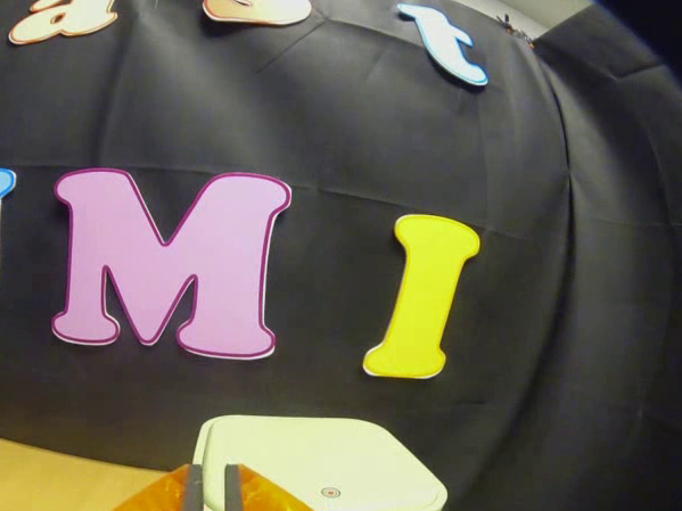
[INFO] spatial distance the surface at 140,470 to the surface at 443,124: 94.2 cm.
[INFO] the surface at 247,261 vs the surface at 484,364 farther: The surface at 484,364.
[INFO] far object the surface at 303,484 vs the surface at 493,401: The surface at 493,401.
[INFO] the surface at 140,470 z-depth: 52.9 cm.
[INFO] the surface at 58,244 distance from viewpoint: 41.7 cm.
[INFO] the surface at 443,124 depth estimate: 59.0 cm.
